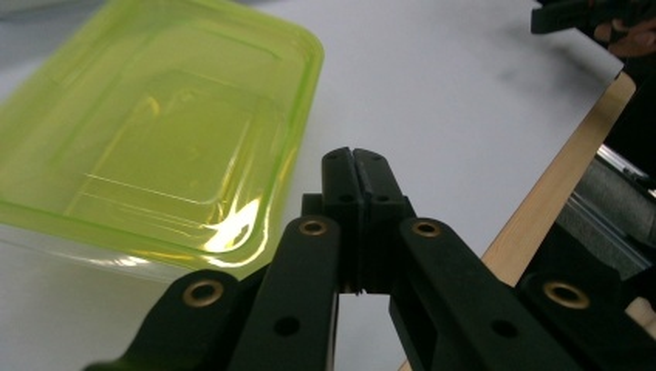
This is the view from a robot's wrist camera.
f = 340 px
(1) Can you tell if pixel (x=229, y=127) is closer to the camera than pixel (x=243, y=243)?
Solution: Nope
(2) Is the container at (x=155, y=132) at less than 9cm from the camera?
Solution: Nope
(3) Between the container at (x=155, y=132) and pixel (x=334, y=74), how far is it? No need to be exact.
Solution: 14cm
(4) Say the depth of pixel (x=138, y=311). No need to be exact.
Solution: 14cm
(5) Need the farther of pixel (x=280, y=71) and pixel (x=126, y=316) from the camera.
Solution: Pixel (x=280, y=71)
(6) For the log: distance between pixel (x=229, y=127) and pixel (x=126, y=316)? No need to be exact.
Solution: 12cm
(7) does the camera sit more than 40cm from pixel (x=486, y=200)
Solution: Nope
